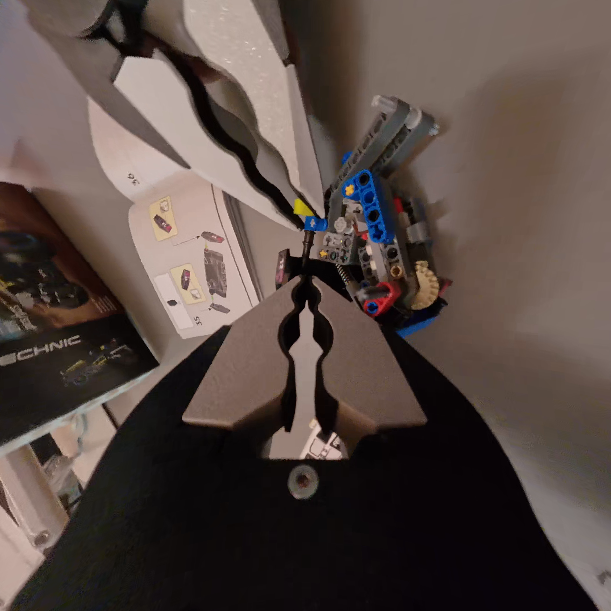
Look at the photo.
The range from the camera to the spot at pixel <272, 368> is 79 millimeters.
Measured from the camera, the farther of the spot at pixel <533, 409> and the spot at pixel <59, 343> is the spot at pixel <59, 343>.
From the lens, the spot at pixel <38, 513> is about 230 millimeters away.
The spot at pixel <190, 193> appears at a camera distance of 203 millimeters.
The z-distance from the camera to the spot at pixel <167, 174> is 212 millimeters.
